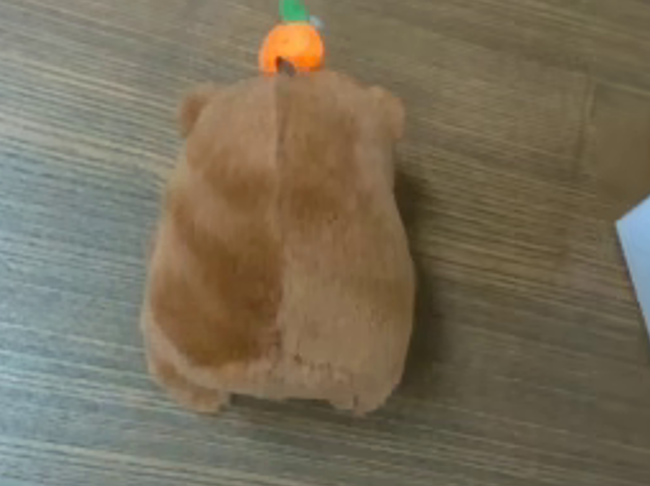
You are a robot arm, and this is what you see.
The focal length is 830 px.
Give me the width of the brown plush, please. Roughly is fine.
About 7 cm.
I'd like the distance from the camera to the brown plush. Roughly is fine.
About 22 cm.
